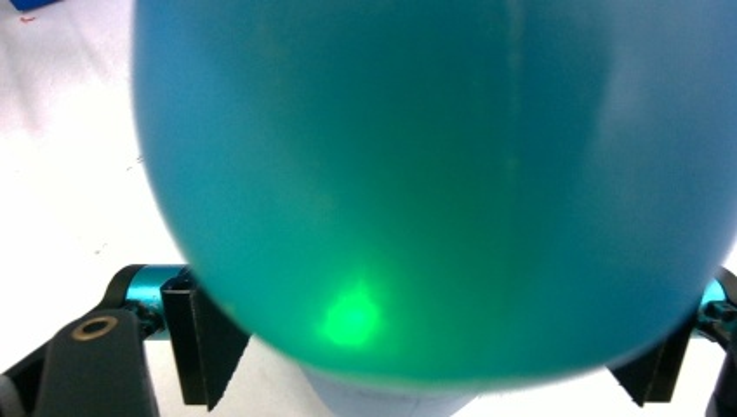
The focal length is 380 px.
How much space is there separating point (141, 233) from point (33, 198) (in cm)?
7.1

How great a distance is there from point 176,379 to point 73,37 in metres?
0.276

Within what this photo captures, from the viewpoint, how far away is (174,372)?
0.165 metres

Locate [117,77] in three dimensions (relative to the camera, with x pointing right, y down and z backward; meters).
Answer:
(-0.175, -0.091, -0.262)

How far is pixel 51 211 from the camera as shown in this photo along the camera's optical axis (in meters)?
0.206

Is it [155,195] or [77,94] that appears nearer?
[155,195]

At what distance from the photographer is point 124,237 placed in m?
0.198

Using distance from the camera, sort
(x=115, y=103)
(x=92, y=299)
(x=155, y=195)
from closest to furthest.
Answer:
(x=92, y=299), (x=155, y=195), (x=115, y=103)

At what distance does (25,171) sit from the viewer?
8.68 inches

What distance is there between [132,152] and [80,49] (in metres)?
0.119

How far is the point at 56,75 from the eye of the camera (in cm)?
26.3

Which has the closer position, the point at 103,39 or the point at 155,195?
the point at 155,195

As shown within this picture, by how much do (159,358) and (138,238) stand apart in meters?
0.065

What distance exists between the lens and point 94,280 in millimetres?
186

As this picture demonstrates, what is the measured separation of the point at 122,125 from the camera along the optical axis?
238mm

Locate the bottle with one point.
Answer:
(435,174)

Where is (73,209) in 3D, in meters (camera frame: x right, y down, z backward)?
(-0.162, 0.001, -0.207)

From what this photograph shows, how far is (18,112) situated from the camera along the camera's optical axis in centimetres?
24.5
